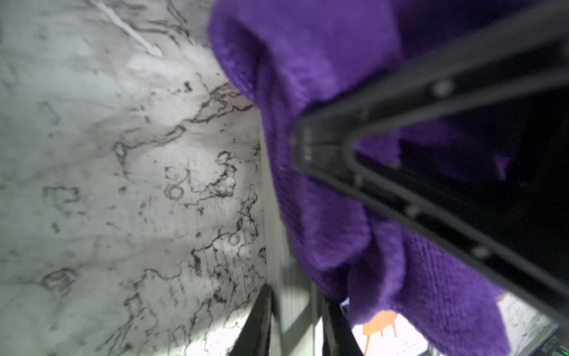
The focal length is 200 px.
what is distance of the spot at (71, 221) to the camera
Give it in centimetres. about 6.6 cm
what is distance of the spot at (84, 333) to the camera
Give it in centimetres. about 7.2 cm
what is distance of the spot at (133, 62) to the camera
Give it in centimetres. about 6.6 cm
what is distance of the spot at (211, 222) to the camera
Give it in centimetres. about 8.2 cm
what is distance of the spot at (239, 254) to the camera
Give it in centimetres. about 8.7 cm
